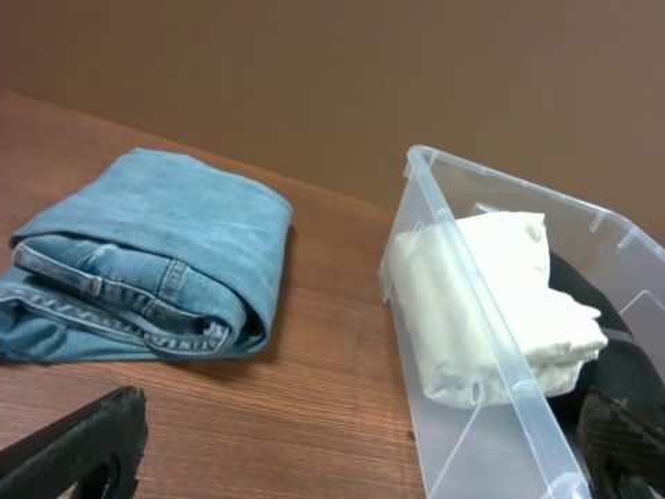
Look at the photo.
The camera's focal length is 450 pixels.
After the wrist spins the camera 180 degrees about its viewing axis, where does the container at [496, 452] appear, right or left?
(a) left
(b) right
a

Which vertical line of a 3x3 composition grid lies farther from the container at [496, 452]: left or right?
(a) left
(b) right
a

